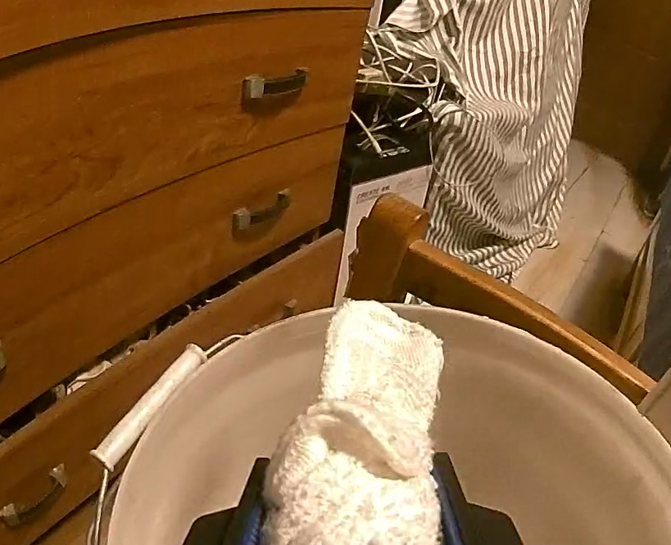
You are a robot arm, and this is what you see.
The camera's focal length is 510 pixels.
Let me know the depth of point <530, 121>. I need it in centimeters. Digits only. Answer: 113.4
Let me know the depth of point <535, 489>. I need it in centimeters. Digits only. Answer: 22.6
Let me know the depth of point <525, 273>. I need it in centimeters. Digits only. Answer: 124.4
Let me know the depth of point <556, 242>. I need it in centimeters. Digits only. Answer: 138.7
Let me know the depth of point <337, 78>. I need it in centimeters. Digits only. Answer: 64.6
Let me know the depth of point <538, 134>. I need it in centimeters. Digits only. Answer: 124.4
